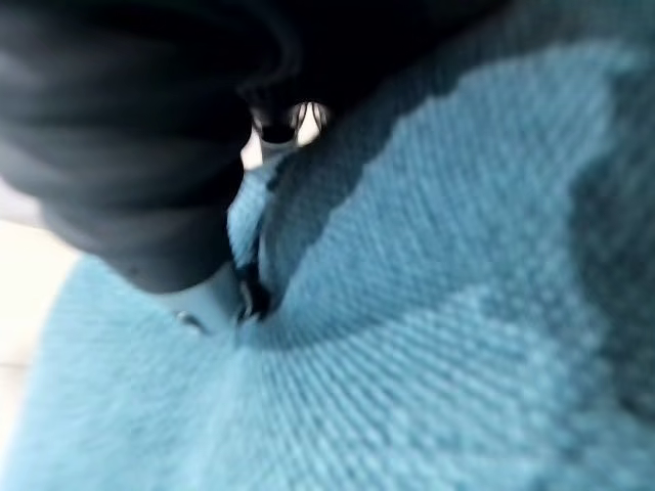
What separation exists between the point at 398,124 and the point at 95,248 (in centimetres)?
6.9

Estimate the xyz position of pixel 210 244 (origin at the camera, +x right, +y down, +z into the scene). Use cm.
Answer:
(-2.3, -0.4, 7.3)

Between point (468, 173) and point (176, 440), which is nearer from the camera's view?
point (468, 173)

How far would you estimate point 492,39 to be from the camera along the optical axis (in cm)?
6.5

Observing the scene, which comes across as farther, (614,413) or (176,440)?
(176,440)

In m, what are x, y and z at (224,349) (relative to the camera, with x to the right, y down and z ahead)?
(-0.026, 0.026, 0.096)

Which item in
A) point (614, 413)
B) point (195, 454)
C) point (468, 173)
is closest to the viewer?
point (614, 413)

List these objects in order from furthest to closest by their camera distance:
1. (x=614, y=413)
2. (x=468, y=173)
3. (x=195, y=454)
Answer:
(x=195, y=454) → (x=468, y=173) → (x=614, y=413)

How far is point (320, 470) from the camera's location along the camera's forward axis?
0.189ft

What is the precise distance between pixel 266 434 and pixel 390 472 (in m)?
0.029

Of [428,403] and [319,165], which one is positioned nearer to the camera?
[428,403]

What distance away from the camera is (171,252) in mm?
69

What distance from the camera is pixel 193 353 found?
10.0cm

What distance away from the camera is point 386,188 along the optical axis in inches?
2.88

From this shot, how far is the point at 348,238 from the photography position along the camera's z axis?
0.249ft

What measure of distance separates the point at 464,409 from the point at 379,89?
6.9 centimetres

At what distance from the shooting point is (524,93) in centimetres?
6.2

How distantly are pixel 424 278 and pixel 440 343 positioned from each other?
0.014 m

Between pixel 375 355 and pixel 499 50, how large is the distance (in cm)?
6.6

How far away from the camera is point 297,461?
2.43 inches

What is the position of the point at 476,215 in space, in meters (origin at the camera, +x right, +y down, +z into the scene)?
(0.032, -0.009, 0.064)

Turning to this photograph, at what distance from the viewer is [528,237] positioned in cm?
5.7
